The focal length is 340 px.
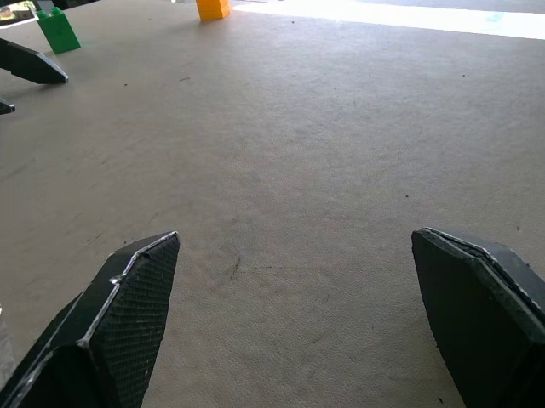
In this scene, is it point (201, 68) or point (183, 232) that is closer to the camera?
point (183, 232)

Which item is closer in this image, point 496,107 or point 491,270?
point 491,270

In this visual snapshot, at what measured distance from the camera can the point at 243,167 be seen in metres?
0.171

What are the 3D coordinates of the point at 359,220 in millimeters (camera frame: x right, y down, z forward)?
(36, 7, 132)

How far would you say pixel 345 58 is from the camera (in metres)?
0.255

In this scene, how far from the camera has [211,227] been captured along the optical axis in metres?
0.144

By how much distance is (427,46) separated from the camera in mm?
250

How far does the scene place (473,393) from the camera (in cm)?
6.9

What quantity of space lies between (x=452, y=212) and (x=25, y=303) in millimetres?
170

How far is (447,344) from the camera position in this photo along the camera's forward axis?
77 millimetres

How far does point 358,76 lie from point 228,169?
0.121 metres

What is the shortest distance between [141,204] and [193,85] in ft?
0.430

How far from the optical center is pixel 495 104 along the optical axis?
18.0 cm

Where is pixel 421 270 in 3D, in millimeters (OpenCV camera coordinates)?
(41, 18, 89)

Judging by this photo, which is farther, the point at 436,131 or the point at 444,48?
the point at 444,48

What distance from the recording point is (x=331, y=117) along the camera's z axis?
0.194 meters

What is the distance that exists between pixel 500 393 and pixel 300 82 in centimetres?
21.0

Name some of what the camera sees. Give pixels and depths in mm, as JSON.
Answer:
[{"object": "green cube", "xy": [58, 30], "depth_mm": 382}]
